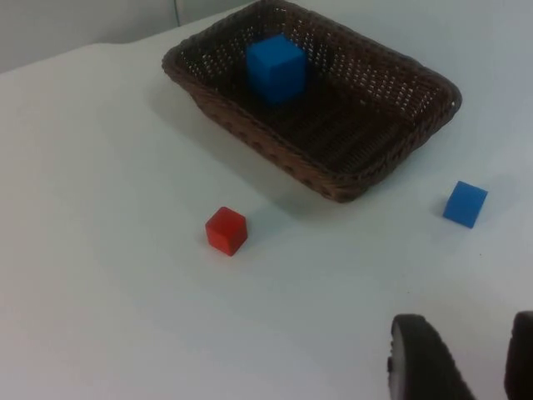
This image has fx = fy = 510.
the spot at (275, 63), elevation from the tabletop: 7cm
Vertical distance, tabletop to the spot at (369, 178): 7cm
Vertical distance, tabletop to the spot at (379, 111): 2cm
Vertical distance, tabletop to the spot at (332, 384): 0cm
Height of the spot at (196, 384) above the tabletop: 0cm
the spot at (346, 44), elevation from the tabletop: 7cm
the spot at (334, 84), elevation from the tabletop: 2cm
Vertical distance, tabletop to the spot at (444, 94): 7cm
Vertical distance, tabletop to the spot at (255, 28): 5cm
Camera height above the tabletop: 39cm
